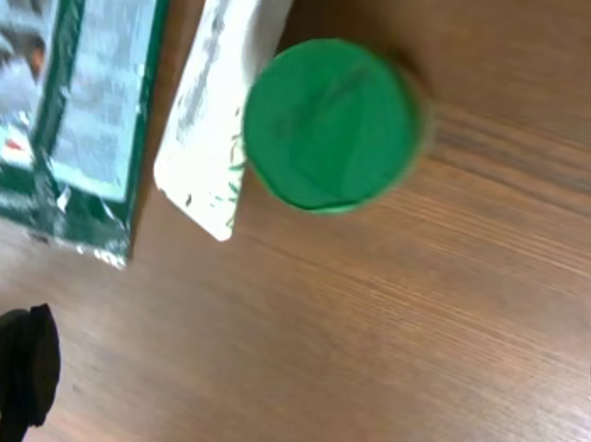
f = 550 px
I'm curious how wide the green round lid is.
Approx. 6.7 centimetres

Where along the depth axis is the green round lid, counting from the camera?
Approx. 20.5 centimetres

